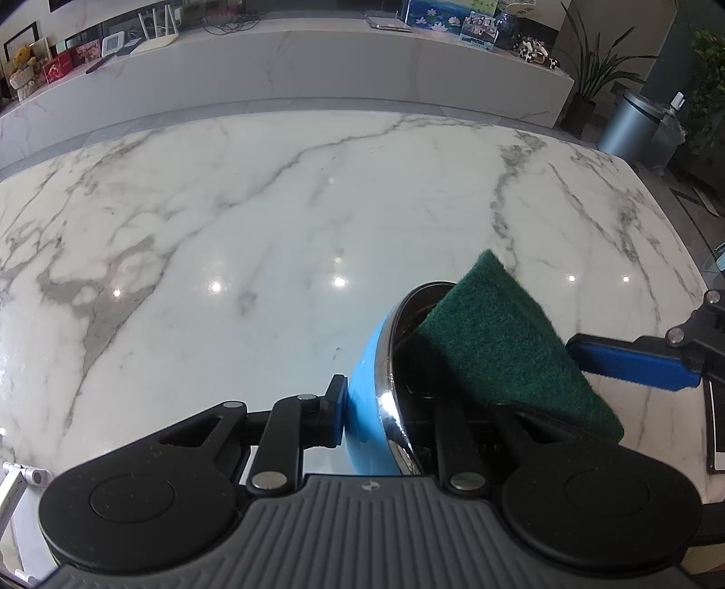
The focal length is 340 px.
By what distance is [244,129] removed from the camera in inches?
13.80

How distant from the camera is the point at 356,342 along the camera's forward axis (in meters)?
0.229

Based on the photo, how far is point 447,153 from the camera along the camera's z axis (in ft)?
1.193

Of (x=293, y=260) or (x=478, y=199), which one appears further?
(x=478, y=199)

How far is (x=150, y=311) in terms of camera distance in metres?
0.219

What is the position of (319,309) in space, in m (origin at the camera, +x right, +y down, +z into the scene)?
(-0.035, 0.006, 0.239)

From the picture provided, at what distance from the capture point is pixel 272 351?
0.218m

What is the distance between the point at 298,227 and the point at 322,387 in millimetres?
138

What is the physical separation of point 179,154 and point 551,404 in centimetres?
41.0

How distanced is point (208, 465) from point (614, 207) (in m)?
0.526

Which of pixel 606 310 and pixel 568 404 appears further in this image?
pixel 606 310

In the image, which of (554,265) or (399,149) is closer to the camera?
(554,265)

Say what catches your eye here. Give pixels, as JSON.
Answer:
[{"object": "tilted blue bowl", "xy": [364, 398]}]

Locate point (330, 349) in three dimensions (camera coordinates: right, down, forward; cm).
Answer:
(-2.6, 3.2, 22.4)

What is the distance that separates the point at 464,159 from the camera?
362 millimetres

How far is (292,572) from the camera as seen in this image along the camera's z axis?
0.037 metres

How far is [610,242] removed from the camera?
33.1 centimetres

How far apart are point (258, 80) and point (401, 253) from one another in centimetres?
124.5
